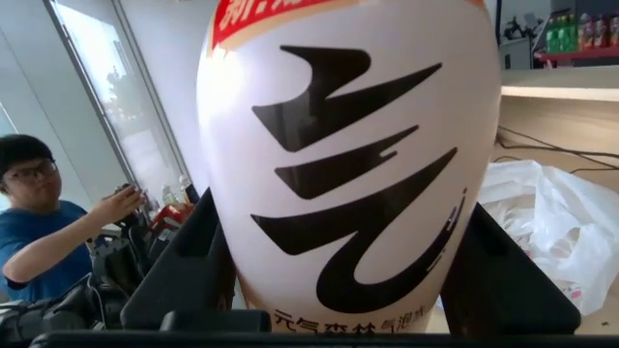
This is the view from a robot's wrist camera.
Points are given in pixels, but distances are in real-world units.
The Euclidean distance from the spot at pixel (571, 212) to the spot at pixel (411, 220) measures 46 cm.
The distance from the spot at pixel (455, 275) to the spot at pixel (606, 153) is 73 cm.
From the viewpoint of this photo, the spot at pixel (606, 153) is 59 cm away.
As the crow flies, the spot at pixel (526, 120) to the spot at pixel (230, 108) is 89 cm.
